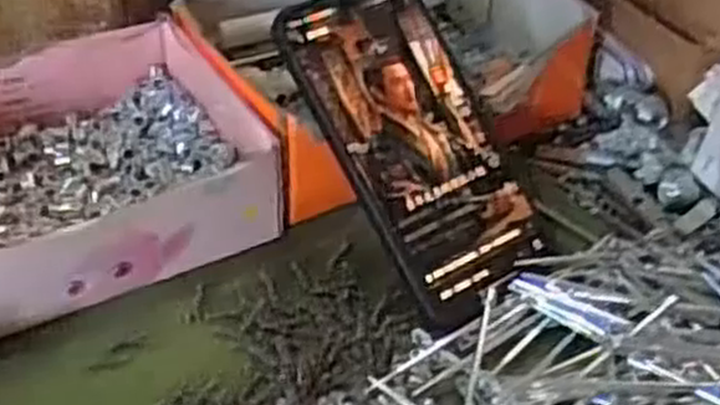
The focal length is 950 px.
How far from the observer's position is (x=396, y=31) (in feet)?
1.469

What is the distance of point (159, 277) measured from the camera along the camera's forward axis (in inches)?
16.90

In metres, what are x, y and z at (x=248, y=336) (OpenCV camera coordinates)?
(-0.048, 0.058, 0.409)

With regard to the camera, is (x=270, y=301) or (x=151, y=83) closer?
(x=270, y=301)

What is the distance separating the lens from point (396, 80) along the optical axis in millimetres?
440

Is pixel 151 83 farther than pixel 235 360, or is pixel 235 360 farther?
pixel 151 83

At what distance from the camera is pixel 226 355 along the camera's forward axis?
15.79 inches

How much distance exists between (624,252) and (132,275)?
0.730 ft

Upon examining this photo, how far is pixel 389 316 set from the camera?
0.419 m

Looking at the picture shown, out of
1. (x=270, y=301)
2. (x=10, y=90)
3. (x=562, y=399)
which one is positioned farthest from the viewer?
(x=10, y=90)

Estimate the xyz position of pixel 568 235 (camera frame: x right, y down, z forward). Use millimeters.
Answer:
(99, 16, 449)

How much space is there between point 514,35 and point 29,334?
31.6 centimetres

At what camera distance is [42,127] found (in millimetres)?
495

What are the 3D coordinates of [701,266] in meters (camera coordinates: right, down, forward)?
(0.155, 0.029, 0.426)

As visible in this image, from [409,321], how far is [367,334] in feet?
0.065

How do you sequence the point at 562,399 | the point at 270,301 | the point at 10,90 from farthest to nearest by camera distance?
the point at 10,90, the point at 270,301, the point at 562,399

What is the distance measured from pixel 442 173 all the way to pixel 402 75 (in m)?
0.050

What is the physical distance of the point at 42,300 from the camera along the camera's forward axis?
402mm

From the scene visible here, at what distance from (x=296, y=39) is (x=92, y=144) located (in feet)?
0.421

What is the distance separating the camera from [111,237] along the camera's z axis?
40.0 cm

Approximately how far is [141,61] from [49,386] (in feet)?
0.614

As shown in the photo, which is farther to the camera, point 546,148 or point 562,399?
point 546,148

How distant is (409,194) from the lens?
426 millimetres
